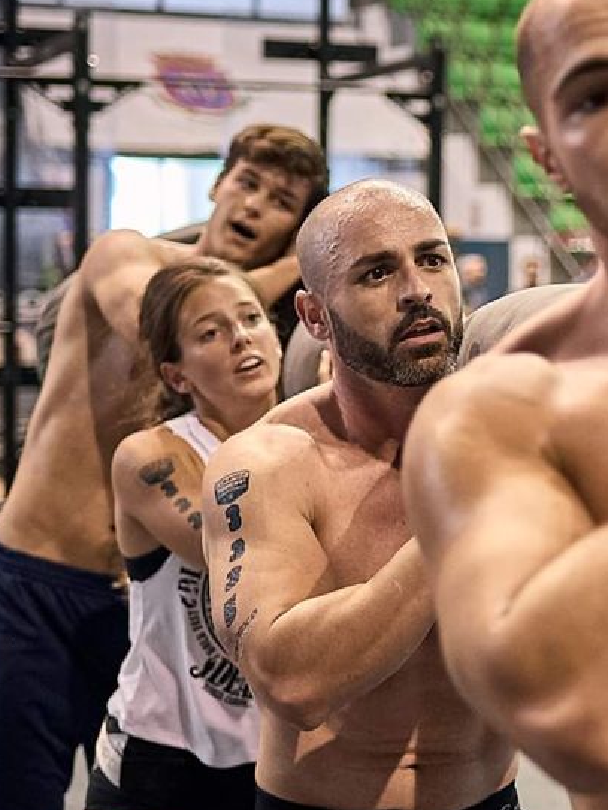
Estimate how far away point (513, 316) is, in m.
1.988
